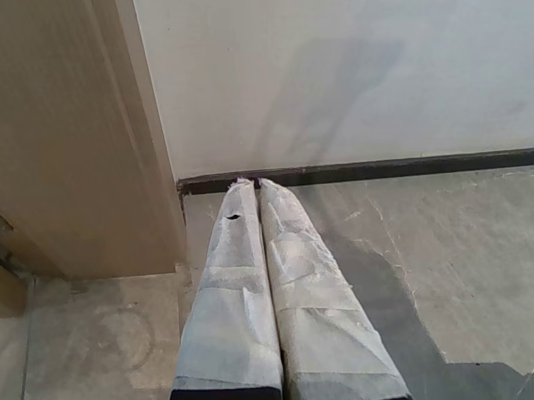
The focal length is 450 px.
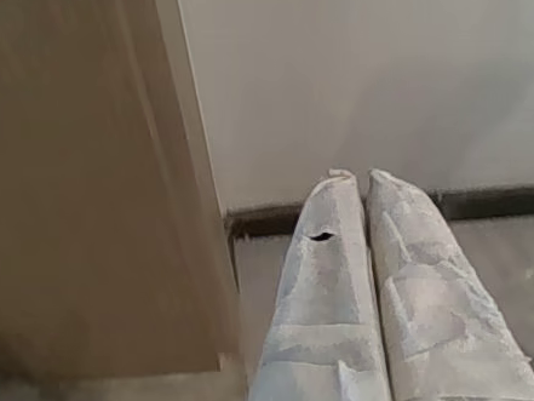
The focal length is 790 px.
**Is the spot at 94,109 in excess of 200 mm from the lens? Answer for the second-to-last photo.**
Yes

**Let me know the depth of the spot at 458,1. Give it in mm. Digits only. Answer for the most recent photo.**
601

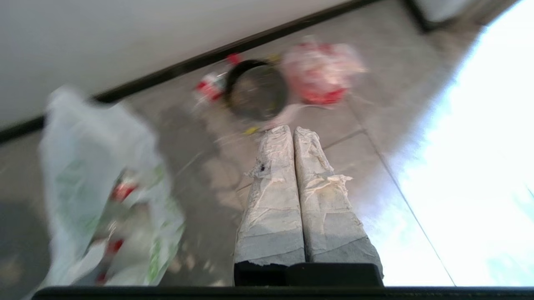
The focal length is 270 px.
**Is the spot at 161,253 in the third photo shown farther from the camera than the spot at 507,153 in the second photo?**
No

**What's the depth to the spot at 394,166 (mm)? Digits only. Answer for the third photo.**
758

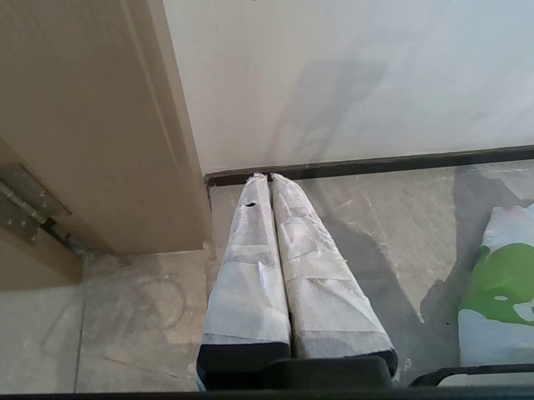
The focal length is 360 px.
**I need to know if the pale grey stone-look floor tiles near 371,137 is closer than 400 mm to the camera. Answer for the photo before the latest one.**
No

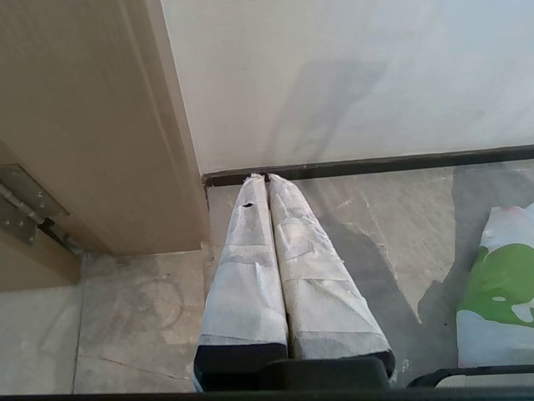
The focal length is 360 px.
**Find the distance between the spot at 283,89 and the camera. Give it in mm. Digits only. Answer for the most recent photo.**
592

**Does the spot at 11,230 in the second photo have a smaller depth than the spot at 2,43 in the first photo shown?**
No

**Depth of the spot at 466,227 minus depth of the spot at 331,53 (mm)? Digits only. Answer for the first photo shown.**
242

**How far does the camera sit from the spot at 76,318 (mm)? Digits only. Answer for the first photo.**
677

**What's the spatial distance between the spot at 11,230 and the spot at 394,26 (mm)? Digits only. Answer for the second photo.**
324

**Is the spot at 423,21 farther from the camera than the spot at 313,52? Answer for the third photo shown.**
Yes

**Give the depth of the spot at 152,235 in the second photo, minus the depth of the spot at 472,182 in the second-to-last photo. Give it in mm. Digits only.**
-306

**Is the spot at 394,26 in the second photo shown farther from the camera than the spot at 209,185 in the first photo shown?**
No

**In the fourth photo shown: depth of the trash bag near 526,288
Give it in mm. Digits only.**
593

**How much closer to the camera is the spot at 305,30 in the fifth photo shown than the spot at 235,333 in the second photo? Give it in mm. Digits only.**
258

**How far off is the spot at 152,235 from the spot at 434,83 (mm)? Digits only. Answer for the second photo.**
287

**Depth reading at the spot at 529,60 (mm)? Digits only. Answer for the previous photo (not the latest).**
610

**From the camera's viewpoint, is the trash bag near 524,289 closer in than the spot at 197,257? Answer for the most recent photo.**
Yes

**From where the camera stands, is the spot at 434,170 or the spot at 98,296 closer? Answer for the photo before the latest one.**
spot at 98,296

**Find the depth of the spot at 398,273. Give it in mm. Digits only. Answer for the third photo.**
688

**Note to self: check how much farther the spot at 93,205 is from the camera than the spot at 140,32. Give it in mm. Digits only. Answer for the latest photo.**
230

